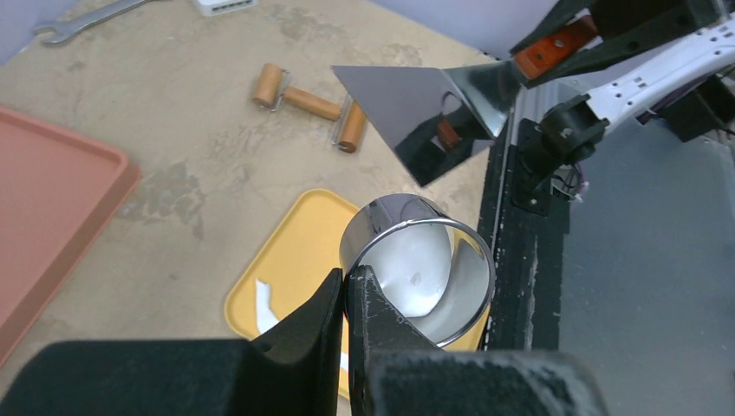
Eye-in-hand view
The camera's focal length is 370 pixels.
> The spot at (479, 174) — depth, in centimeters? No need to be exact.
Depth: 64 cm.
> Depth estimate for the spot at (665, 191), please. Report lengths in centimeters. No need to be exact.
About 73 cm from the camera.
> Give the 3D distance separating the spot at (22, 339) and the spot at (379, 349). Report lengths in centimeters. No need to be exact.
About 48 cm.
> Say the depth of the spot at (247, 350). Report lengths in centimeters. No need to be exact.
Approximately 4 cm.
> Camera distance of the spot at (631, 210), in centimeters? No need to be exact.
The spot at (631, 210) sits about 69 cm away.
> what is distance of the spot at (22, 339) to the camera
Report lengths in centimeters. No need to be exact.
The depth is 38 cm.
